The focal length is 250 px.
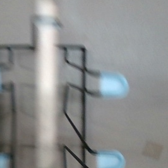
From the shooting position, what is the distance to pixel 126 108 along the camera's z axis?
1.231ft

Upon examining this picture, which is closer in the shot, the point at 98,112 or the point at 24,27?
the point at 24,27

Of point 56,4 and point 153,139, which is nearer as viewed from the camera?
point 56,4

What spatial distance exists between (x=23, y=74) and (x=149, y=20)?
202 millimetres

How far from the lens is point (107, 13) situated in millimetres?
364

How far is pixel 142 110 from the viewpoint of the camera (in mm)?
380

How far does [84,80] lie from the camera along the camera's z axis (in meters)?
0.361

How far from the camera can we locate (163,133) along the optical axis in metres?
0.389

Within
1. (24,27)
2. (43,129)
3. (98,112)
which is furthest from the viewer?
(98,112)

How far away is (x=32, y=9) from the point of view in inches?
13.44

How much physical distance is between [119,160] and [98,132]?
5.4 centimetres

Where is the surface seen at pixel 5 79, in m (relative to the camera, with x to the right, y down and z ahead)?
(-0.112, -0.006, 0.337)

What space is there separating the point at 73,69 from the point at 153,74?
121 millimetres

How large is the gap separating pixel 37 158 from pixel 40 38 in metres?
0.172

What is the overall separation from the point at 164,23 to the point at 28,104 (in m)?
0.235

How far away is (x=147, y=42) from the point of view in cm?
37.8

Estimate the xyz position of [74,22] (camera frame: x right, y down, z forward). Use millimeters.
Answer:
(-14, -88, 354)

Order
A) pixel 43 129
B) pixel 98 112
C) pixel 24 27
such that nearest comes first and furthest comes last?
pixel 43 129 → pixel 24 27 → pixel 98 112

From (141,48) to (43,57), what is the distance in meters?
0.161

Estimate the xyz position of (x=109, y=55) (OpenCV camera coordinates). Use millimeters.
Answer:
(36, -42, 367)

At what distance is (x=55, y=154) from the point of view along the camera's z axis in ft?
1.166

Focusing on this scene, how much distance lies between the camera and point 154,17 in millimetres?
378

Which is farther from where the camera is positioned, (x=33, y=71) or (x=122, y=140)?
(x=122, y=140)
